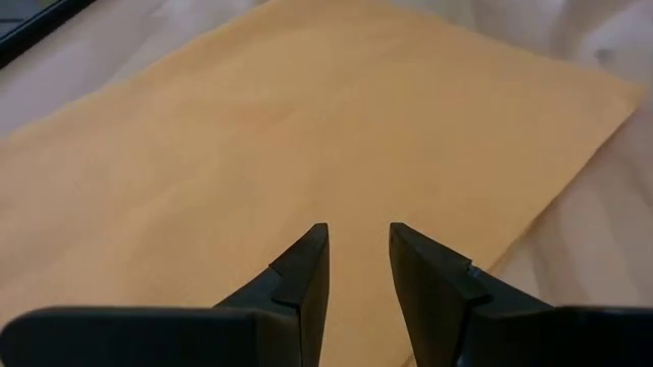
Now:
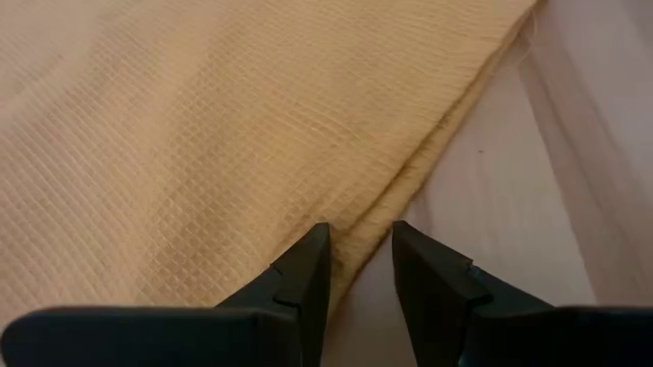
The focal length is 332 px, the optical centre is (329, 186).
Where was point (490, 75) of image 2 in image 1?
hidden
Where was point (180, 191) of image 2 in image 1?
hidden
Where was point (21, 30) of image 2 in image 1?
[168, 175]
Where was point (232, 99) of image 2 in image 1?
hidden
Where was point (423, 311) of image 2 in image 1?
on the gripper
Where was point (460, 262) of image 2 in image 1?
on the gripper
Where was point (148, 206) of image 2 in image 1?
hidden
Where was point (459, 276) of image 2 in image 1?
on the gripper
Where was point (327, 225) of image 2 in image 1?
on the gripper
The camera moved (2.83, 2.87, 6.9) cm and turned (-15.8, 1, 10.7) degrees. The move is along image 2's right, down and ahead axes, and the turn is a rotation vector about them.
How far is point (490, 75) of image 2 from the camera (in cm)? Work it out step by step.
Match in image 1: hidden, so can't triangulate
Estimated depth ≈ 12.4 cm
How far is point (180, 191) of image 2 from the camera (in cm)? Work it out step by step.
Match in image 1: hidden, so can't triangulate
Estimated depth ≈ 12.3 cm
